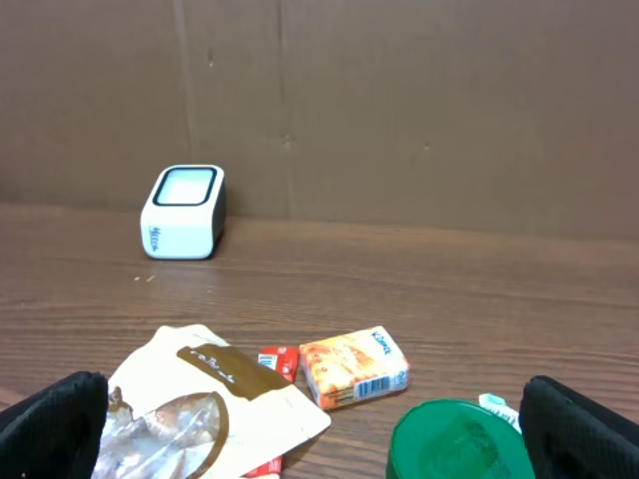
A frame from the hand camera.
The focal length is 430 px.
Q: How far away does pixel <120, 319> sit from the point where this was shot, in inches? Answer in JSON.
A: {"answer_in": 16.9}
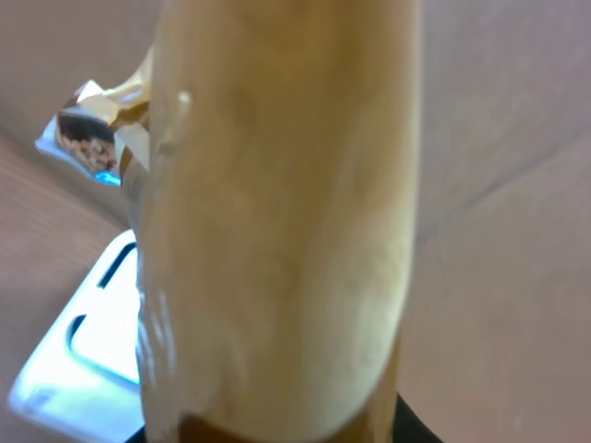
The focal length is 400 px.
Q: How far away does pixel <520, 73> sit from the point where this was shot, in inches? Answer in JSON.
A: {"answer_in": 7.4}
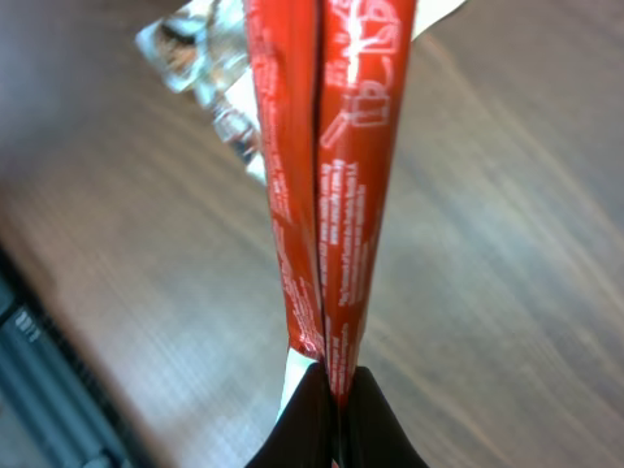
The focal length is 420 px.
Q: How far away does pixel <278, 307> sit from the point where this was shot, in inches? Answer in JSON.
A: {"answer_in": 12.5}
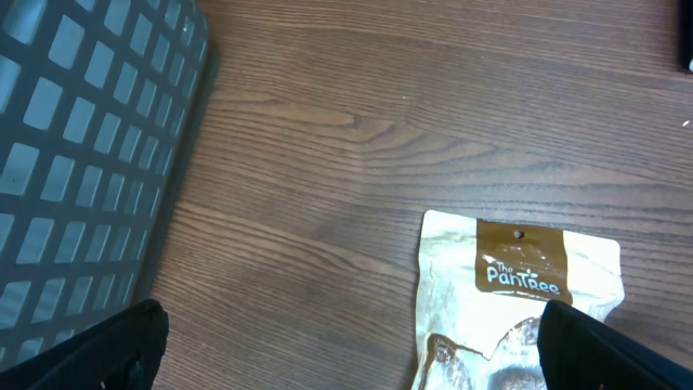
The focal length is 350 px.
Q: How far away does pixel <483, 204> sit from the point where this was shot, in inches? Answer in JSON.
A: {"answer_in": 12.0}
